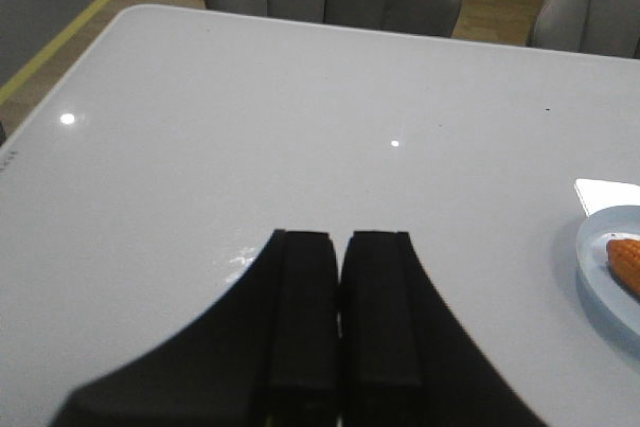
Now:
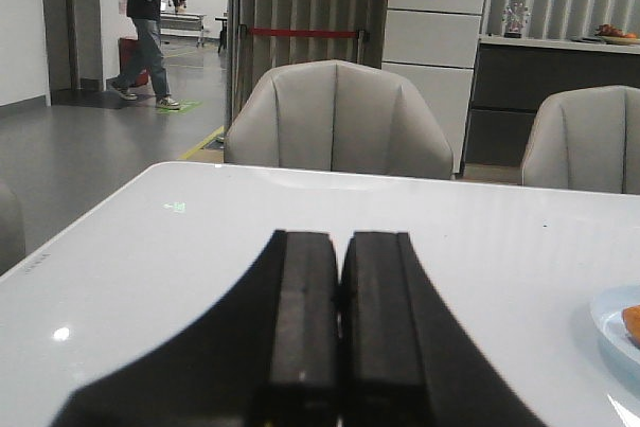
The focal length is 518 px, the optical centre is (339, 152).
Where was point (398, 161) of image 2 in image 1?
out of view
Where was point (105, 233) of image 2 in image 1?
[77, 119]
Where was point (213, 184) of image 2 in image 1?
[192, 43]
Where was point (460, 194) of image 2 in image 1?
[463, 61]
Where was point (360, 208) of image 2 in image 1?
[353, 82]
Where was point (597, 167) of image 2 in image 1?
[618, 16]
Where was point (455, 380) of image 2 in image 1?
on the gripper
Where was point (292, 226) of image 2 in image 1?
[279, 109]
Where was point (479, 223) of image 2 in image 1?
[478, 104]
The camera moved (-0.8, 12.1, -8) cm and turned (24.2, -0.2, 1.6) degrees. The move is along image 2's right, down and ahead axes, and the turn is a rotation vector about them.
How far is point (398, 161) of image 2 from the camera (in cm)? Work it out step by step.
In image 1: out of view, so can't triangulate
Depth ≈ 114.6 cm
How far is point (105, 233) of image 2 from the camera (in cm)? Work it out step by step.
In image 1: (77, 119)
Lens distortion: small
Corrected for the turn = (77, 119) rotated by (-24.2, 0.2, -1.6) degrees = (64, 354)
Disparity in y = 354 - 233 = 121 px
Pixels from centre = 354 - 152 = 202 px
Depth = (focal length * move down - pixels from centre * move ahead) / disparity = (518 * 12.1 - 202 * (-8)) / 121 = (6267.8 - (-1616)) / 121 = 7883.8 / 121 = 65.2 cm
